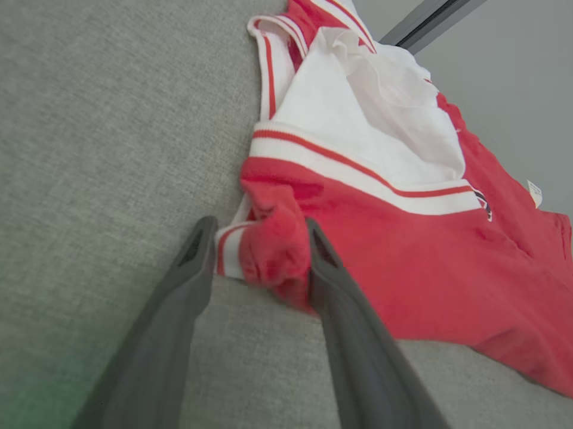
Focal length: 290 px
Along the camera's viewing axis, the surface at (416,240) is 0.157 m out.
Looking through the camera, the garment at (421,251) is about 0.157 m away.
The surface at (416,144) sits 0.185 m from the camera.
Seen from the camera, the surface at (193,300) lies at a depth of 0.077 m.
